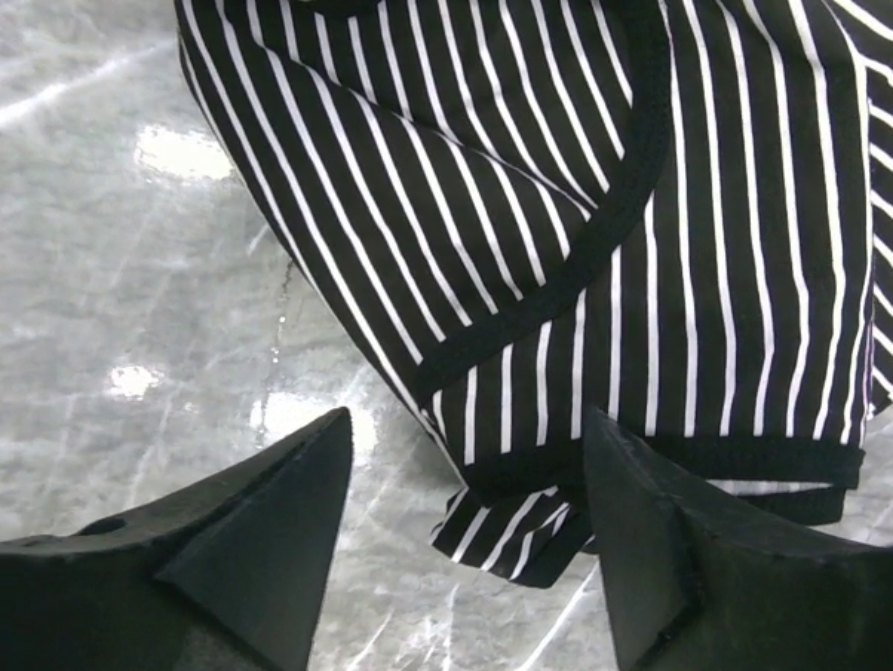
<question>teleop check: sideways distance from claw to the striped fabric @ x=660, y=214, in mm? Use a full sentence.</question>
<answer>The lateral offset of the striped fabric @ x=660, y=214 from the gripper fingertips is 54 mm to the right.</answer>
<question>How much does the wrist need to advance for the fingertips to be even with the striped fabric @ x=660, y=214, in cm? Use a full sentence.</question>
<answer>The remaining forward travel before the fingers are even with the striped fabric @ x=660, y=214 is 5.3 cm.</answer>
